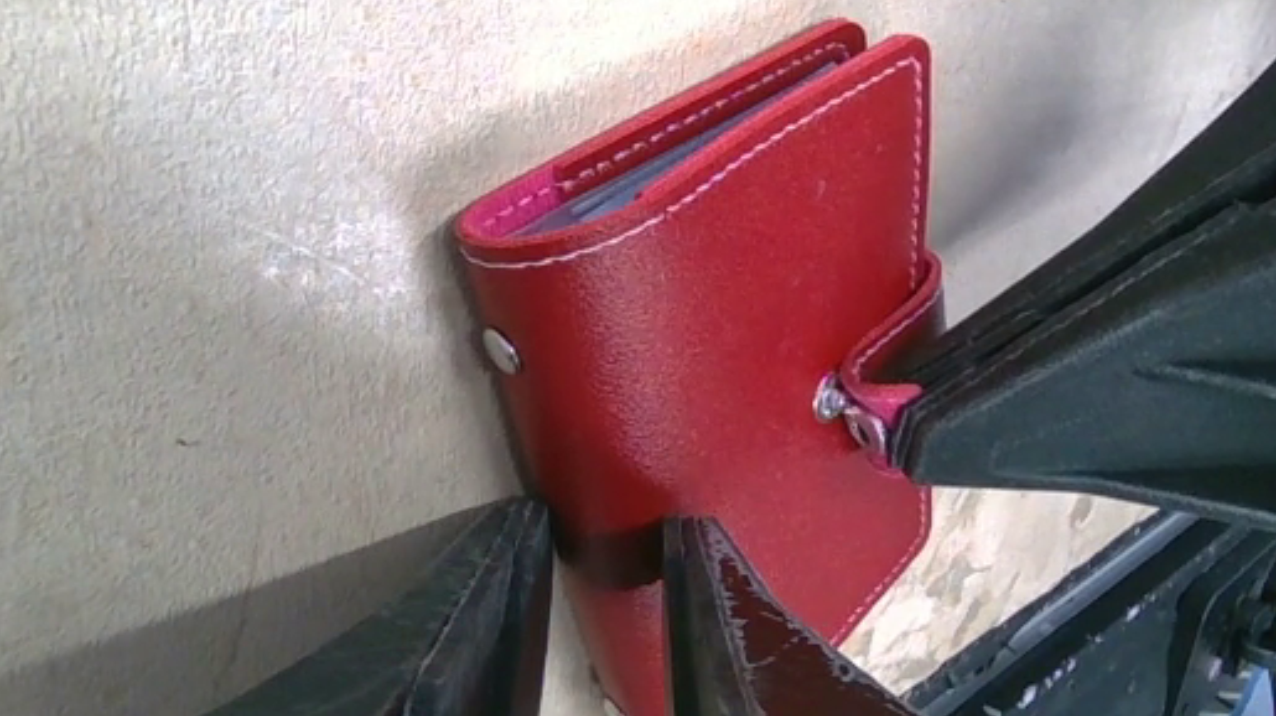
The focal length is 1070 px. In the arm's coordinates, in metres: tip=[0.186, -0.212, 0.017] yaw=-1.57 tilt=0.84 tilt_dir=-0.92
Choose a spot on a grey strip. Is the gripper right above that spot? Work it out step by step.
Grey strip: at (685, 157)
Going straight down, the gripper lands at: (603, 533)
Error right in the picture ≈ 0.016 m
Error up in the picture ≈ 0.050 m
Picture right, in the arm's axes = (cos(yaw), sin(yaw)) = (cos(-1.57), sin(-1.57)) = (0.001, -1.000)
Picture up, in the arm's axes = (-sin(yaw), cos(yaw)) = (1.000, 0.001)
Move = error right × picture right + error up × picture up = 0.016 × (0.001, -1.000) + 0.050 × (1.000, 0.001) = (0.050, -0.016) m
Goal = tip + move = (0.186, -0.212) + (0.050, -0.016) = (0.236, -0.228) m
Length of the move = √(0.050² + (-0.016)²) = 0.052 m
Lined up (within 0.02 m)? 0.052 ≥ 0.02, so no
